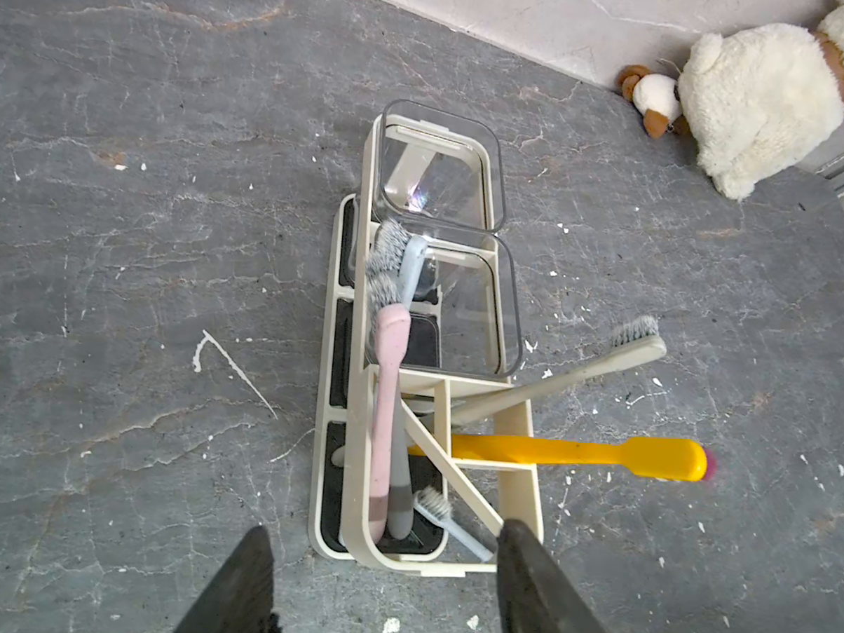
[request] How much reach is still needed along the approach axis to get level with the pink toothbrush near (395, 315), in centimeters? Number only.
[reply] 12.8
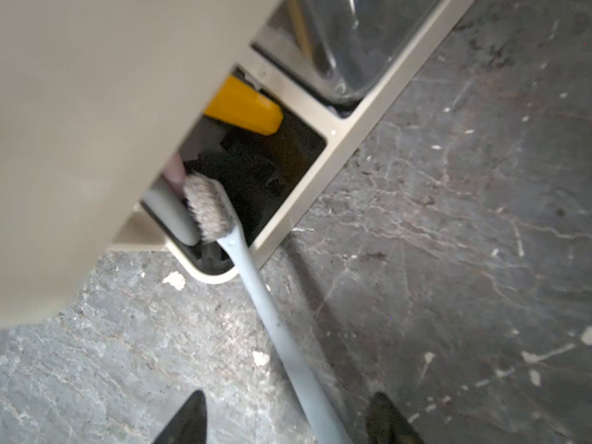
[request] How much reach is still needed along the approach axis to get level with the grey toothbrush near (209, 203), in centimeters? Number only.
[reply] 3.2
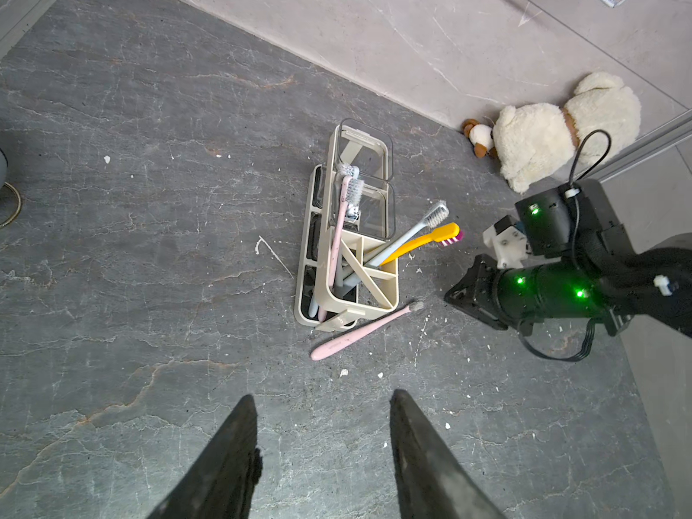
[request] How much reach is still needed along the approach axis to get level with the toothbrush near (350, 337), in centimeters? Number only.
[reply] 22.6
